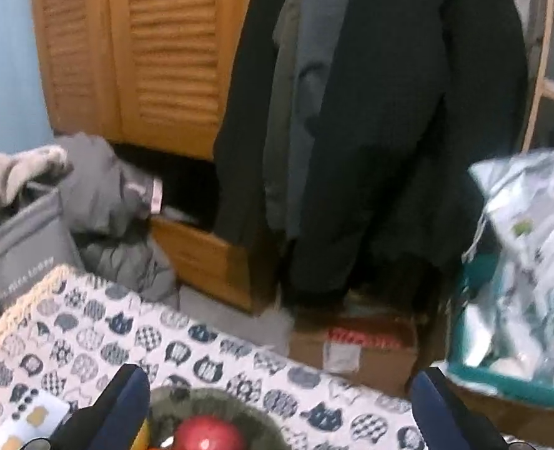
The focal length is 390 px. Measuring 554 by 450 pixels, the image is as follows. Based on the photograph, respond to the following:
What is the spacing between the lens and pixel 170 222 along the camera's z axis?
0.980 m

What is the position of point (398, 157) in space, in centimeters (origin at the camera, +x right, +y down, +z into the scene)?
(16.9, -9.7, 51.7)

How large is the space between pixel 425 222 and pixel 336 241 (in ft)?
0.516

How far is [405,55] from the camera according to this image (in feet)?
1.540

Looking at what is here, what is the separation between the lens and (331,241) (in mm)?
591

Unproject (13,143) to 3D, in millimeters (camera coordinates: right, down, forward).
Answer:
(-801, -274, 965)

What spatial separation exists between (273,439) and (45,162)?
0.669 m

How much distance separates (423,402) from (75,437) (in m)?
0.093

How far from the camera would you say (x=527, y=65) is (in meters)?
0.668

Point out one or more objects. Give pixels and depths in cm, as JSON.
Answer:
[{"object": "cardboard box", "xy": [360, 347], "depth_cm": 73.3}, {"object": "teal basket", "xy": [533, 385], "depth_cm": 42.3}, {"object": "red apple", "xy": [210, 439], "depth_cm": 31.6}, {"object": "white card", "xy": [27, 427], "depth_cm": 35.0}]

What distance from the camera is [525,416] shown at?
453mm

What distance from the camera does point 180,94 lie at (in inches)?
29.80

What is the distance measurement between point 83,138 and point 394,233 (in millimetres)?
736

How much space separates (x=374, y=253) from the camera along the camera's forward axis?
0.676 m

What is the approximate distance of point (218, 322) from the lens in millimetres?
993

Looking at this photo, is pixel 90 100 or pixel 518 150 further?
pixel 90 100

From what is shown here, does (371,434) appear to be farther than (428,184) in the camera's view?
No

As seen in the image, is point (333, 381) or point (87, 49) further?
point (87, 49)
